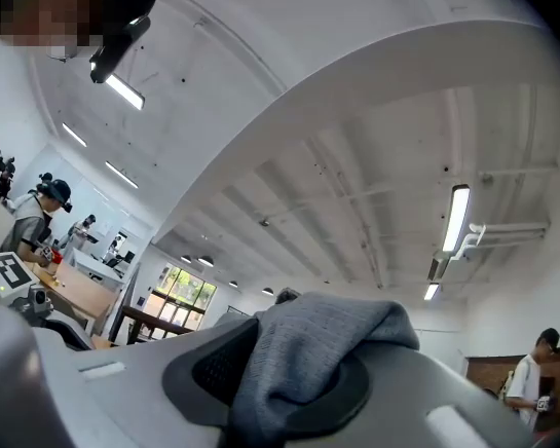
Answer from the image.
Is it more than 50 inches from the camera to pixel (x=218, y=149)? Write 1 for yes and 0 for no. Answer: 1
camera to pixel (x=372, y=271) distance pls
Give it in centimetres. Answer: 421.3 centimetres.
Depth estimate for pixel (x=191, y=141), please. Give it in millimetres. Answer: 2875 millimetres.
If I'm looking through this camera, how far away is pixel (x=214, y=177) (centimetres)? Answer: 116.1 centimetres.
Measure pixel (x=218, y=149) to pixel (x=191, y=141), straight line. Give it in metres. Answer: 0.672 metres.
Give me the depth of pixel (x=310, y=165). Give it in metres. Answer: 2.553 metres.
